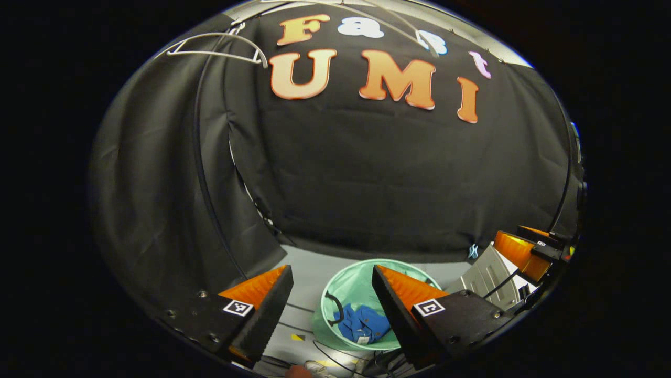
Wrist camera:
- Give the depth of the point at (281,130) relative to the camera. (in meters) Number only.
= 0.734
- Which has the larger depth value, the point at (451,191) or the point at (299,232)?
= point at (299,232)
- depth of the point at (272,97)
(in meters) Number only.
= 0.657
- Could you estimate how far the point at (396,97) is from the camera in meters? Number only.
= 0.581
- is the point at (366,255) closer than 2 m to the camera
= yes
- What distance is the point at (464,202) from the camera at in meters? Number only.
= 0.715
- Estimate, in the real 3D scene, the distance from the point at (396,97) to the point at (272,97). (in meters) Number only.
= 0.576
